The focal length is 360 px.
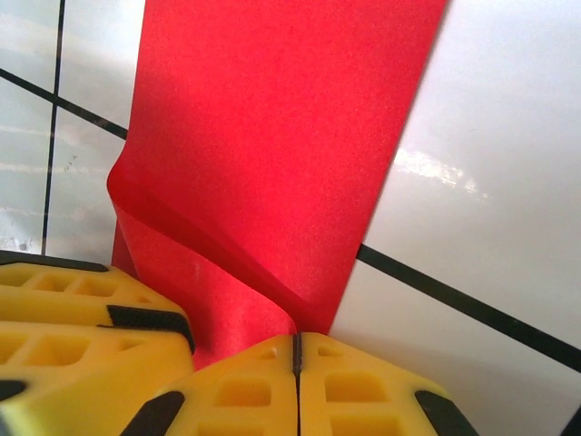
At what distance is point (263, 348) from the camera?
81mm

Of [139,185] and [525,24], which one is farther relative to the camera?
[139,185]

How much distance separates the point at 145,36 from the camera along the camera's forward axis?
0.12 metres

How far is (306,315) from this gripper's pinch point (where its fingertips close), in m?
0.01

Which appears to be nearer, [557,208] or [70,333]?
[557,208]

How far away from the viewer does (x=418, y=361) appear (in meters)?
0.08

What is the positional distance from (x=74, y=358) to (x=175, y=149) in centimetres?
6.4

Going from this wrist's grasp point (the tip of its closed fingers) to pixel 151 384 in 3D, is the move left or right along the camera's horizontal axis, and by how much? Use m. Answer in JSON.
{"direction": "left", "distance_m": 0.035}

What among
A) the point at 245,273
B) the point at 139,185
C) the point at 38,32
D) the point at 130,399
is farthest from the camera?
the point at 38,32

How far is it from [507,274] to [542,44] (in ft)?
0.14

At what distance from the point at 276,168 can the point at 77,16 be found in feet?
0.36

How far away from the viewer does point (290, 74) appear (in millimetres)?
88

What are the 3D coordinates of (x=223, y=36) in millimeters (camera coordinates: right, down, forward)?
(-18, -51, 97)

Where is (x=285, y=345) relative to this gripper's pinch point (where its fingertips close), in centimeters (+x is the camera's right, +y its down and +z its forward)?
(-0.3, -0.6, -1.1)

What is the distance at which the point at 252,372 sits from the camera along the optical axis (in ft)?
0.23

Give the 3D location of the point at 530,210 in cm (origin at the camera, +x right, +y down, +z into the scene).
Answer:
(4.4, -0.2, 6.6)

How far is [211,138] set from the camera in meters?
0.10

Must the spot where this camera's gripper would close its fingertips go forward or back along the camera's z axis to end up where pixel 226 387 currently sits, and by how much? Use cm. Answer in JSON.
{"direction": "back", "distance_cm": 2.4}

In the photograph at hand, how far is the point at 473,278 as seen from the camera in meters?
0.07

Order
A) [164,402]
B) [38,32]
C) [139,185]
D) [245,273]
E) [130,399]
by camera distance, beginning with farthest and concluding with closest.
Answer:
[38,32], [139,185], [245,273], [130,399], [164,402]

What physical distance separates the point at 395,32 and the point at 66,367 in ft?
0.32

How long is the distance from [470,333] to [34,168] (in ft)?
0.64

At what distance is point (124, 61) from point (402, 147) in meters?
0.10

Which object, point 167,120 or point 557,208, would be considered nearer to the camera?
point 557,208

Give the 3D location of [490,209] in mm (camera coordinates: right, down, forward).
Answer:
(39, -2, 69)

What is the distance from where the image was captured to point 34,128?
0.17m

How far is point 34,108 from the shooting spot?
16.4cm
